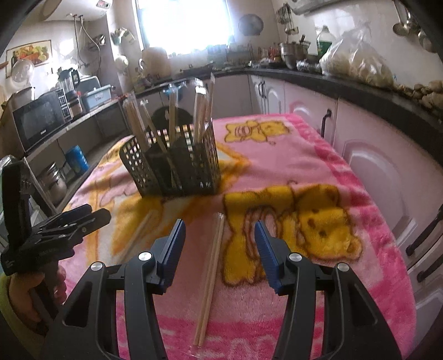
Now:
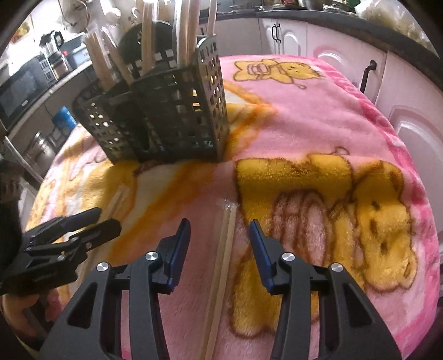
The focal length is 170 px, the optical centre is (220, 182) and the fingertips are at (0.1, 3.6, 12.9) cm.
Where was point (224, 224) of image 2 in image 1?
[217, 225]
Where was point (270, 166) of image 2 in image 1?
[243, 195]
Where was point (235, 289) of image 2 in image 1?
[224, 257]
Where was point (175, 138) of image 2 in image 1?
[188, 180]
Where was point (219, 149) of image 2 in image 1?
[215, 188]
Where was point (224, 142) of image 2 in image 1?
[217, 184]
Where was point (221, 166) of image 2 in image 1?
[216, 196]
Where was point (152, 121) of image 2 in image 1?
[176, 170]
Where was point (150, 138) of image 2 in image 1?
[173, 180]
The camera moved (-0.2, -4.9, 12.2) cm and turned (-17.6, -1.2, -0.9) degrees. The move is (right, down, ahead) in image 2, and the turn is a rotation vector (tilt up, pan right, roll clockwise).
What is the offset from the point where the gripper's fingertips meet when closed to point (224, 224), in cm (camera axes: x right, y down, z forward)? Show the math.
Match in image 1: (217, 225)
Lens distortion: small
Corrected for the turn = (217, 225) rotated by (17.6, 1.2, 0.9) degrees = (220, 172)
Parallax in y = 172 − 224 = -52 px
Pixels from centre = 172 − 182 = -10 px
Depth = (focal length × move down − pixels from centre × move ahead) / parallax = (170 × (-4.9) − (-10) × 12.2) / (-52) = (-833 − (-122)) / (-52) = -711 / (-52) = 13.7 cm
Right of the camera = (x − centre x) × depth / focal length = (224 − 220) × 13.7 / 170 = 0.3 cm
Down from the camera = (y − centre y) × depth / focal length = (224 − 182) × 13.7 / 170 = 3.4 cm
From the fingertips = (right, down, depth) − fingertips = (0.3, 3.4, 13.7) − (0.1, 3.6, 12.9) = (0.2, -0.2, 0.8) cm
Would closing now pinch that exact spot? maybe
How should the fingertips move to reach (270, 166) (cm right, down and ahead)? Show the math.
Match in image 1: (243, 195)
Lens distortion: small
Corrected for the turn = (243, 195) rotated by (17.6, 1.2, 0.9) degrees = (247, 142)
Parallax in y = 142 − 166 = -24 px
Pixels from centre = 142 − 182 = -40 px
Depth = (focal length × move down − pixels from centre × move ahead) / parallax = (170 × (-4.9) − (-40) × 12.2) / (-24) = (-833 − (-488)) / (-24) = -345 / (-24) = 14.4 cm
Right of the camera ≈ 4.4 cm
Down from the camera ≈ -1.4 cm
From the fingertips = (right, down, depth) − fingertips = (4.4, -1.4, 14.4) − (0.1, 3.6, 12.9) = (4.3, -5.0, 1.5) cm
Would closing now pinch that exact spot? no
